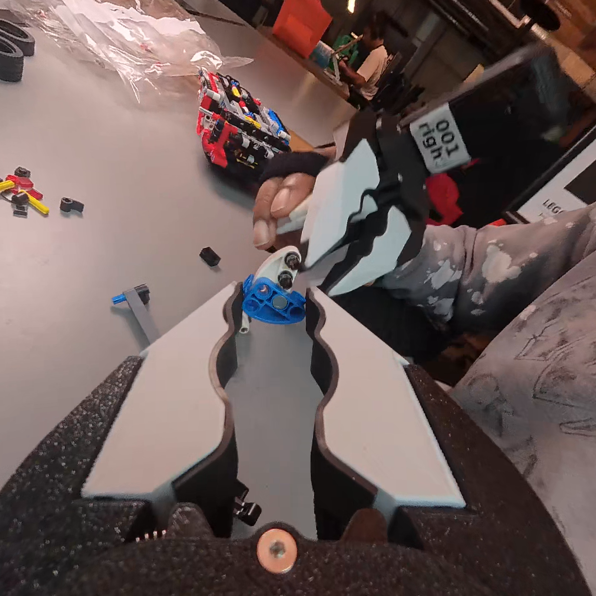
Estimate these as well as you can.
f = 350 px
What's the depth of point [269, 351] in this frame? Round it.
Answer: 28 cm
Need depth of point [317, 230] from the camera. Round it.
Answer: 17 cm
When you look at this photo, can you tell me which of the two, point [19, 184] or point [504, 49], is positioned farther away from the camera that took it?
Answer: point [504, 49]
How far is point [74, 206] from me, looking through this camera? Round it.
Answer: 26 cm
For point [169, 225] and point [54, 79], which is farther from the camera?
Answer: point [54, 79]
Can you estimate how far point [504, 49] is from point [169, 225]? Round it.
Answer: 644 cm
